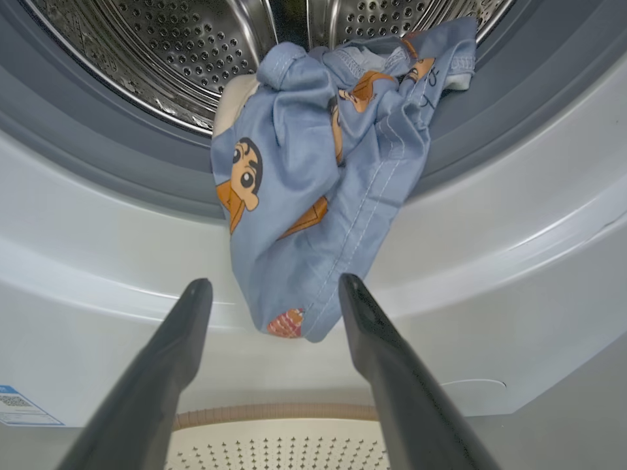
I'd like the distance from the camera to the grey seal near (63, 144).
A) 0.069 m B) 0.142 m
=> B) 0.142 m
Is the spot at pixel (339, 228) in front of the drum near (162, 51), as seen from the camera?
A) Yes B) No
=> A) Yes
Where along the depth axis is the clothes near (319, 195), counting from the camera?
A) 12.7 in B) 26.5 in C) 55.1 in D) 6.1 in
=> D) 6.1 in
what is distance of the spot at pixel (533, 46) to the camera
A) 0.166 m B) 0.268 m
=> A) 0.166 m
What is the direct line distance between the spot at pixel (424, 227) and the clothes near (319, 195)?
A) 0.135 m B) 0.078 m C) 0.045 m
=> B) 0.078 m
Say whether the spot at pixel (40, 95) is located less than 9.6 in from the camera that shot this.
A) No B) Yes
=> B) Yes
